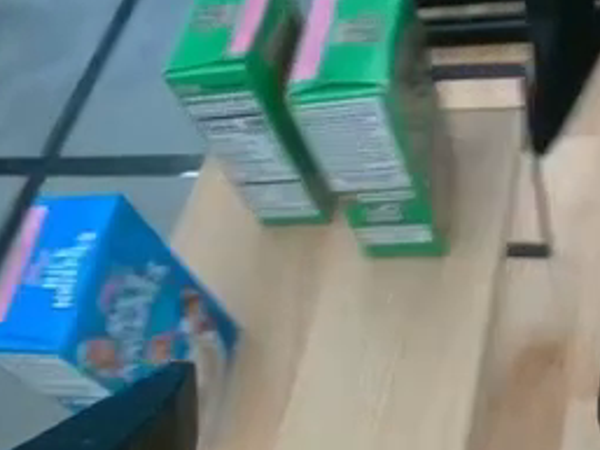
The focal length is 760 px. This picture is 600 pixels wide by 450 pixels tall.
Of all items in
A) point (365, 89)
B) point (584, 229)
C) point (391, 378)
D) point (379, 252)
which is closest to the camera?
point (365, 89)

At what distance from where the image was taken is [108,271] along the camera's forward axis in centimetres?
30.5

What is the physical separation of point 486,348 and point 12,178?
83.33 inches

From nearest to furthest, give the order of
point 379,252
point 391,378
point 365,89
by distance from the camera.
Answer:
point 365,89
point 391,378
point 379,252

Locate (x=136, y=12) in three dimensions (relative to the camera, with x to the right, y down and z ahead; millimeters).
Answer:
(-533, -693, 2534)

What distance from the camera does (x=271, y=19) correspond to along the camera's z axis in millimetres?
361

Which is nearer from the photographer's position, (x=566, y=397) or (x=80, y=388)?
(x=80, y=388)

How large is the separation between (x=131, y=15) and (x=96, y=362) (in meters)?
2.415

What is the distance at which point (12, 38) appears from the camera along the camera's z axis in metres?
2.707

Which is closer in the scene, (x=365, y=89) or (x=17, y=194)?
(x=365, y=89)

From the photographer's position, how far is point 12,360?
0.294 metres

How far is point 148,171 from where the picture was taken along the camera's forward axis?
6.797 ft

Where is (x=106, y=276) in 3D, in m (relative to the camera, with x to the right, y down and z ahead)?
(-0.077, 0.021, 0.303)

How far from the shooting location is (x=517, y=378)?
0.489 meters

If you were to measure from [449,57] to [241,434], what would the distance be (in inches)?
17.36

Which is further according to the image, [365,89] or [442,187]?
[442,187]

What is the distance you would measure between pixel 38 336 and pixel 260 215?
0.174 m

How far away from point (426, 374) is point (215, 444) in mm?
109

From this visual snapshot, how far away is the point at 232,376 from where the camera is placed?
15.32 inches

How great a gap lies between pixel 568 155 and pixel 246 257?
289 millimetres

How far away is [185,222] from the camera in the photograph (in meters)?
0.464

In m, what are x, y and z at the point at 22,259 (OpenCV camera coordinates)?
(-0.111, 0.014, 0.306)

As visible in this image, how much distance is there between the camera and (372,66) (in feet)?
0.997
